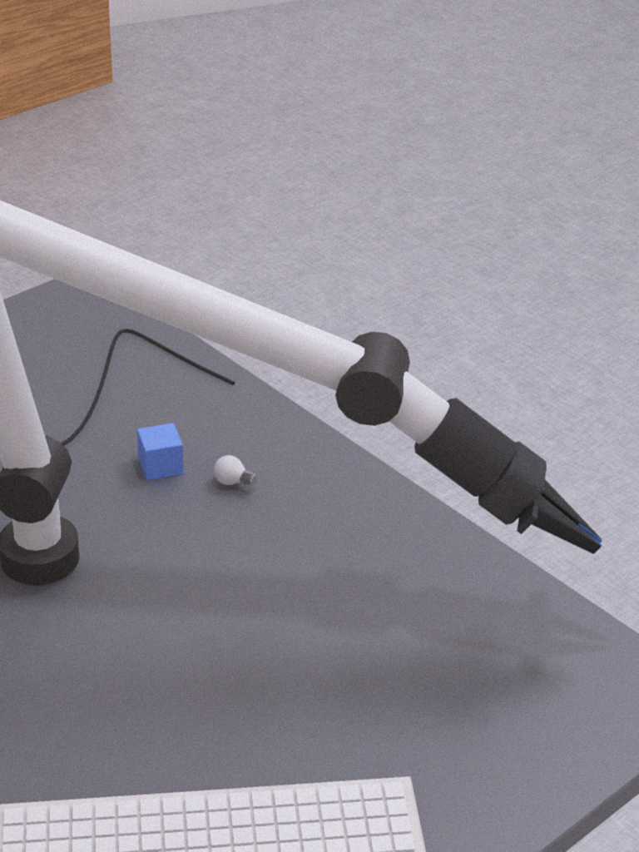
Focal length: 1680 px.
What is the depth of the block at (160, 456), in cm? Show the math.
True size ≈ 5.5 cm
Edge pixels: (156, 426), (164, 476)
Apparent size = √((164 - 156)² + (476 - 426)²) = 51 px
Depth = focal length × true size / apparent size = 1680 × 5.5 / 51 = 181.2 cm
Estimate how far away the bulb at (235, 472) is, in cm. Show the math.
True size ≈ 2.7 cm
Edge pixels: (235, 458), (235, 484)
Apparent size = 484 - 458 = 26 px
Depth = focal length × true size / apparent size = 1680 × 2.7 / 26 = 174.5 cm
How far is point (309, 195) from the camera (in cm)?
398.2
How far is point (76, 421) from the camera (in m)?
1.891
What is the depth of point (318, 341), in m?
1.506
